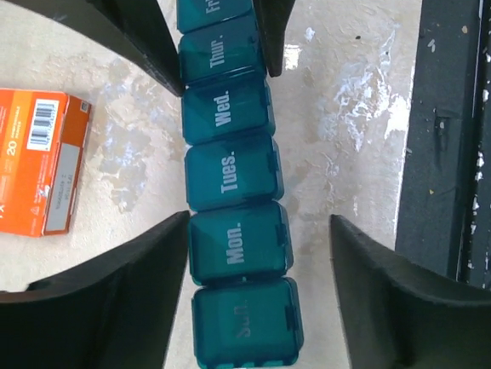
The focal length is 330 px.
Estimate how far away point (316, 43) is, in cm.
22.5
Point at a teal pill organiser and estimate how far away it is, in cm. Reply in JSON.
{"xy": [231, 173], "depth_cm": 13.6}
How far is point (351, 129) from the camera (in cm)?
21.4
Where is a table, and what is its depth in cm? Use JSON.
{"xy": [356, 130], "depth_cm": 21.4}
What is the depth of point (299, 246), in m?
0.211
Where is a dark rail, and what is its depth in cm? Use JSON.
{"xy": [477, 164], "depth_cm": 19.6}
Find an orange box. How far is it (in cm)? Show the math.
Position in the image: (39, 161)
Endpoints: (39, 237), (46, 91)
Apparent size = √((46 − 39)² + (237 − 91)²) = 146 px
True size ≈ 9.9 cm
Distance = focal length × true size ÷ apparent size = 330 × 9.9 ÷ 146 = 22.4 cm
